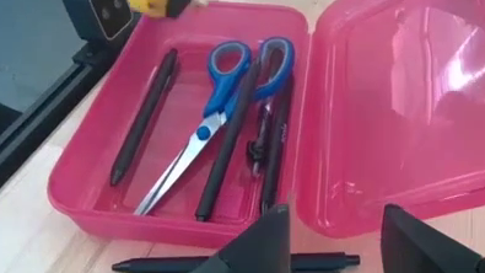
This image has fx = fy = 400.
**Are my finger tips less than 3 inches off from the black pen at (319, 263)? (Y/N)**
N

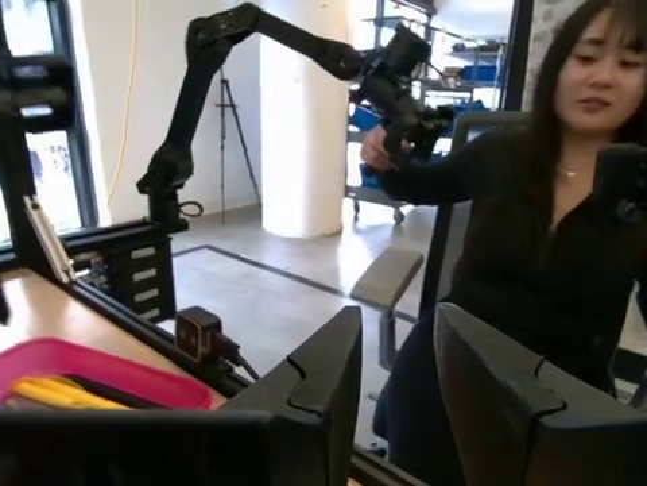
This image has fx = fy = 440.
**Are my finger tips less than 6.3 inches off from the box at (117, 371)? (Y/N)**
N

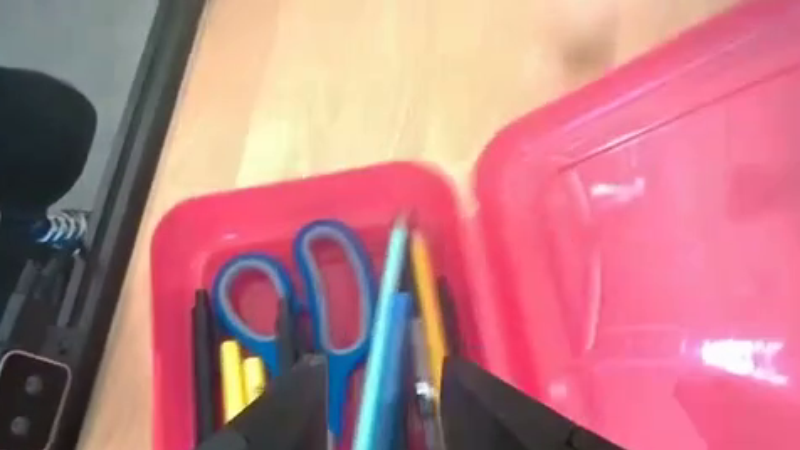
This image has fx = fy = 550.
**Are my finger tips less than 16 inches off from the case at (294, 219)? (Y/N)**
Y

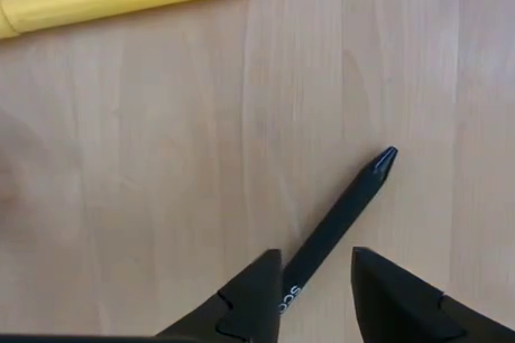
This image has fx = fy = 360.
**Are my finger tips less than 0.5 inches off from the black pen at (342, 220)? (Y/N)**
N

